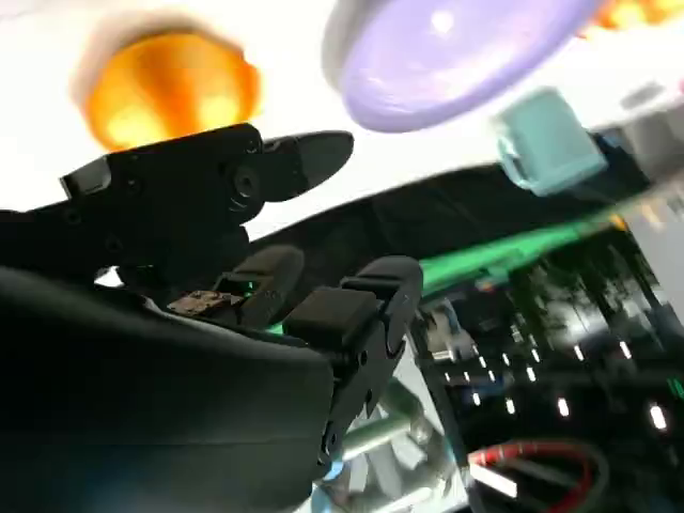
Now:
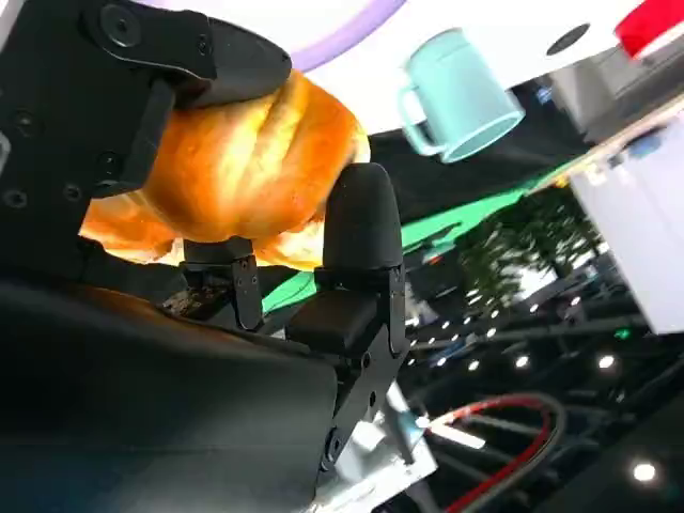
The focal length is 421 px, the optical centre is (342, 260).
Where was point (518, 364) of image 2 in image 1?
[559, 410]
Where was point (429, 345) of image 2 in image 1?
[463, 381]
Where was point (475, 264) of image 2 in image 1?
[519, 301]
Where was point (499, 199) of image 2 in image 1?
[559, 231]
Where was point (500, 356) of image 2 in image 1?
[540, 399]
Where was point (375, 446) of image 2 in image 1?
[416, 464]
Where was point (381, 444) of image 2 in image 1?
[422, 463]
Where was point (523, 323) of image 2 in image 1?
[566, 368]
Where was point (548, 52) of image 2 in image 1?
[621, 103]
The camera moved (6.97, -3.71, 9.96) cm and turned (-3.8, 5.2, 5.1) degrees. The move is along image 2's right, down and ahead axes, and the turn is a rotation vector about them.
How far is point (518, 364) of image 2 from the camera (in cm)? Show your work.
In image 1: (559, 410)
Lens distortion: small
With the camera's turn undone = (559, 410) rotated by (3.8, -5.2, -5.1) degrees = (519, 357)
Shift in y = 357 − 364 = -7 px, too small to triangulate
Depth ≈ 418.3 cm
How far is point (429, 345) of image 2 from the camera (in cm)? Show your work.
In image 1: (463, 381)
Lens distortion: small
With the camera's turn undone = (463, 381) rotated by (3.8, -5.2, -5.1) degrees = (430, 340)
Shift in y = 340 − 345 = -5 px, too small to triangulate
Depth ≈ 462.6 cm
